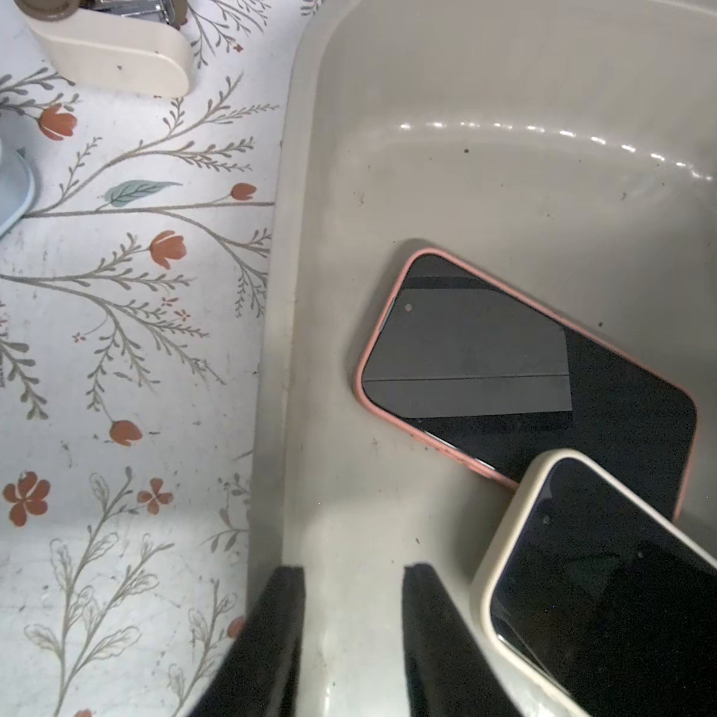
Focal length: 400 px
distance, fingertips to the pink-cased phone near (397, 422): 7 cm.
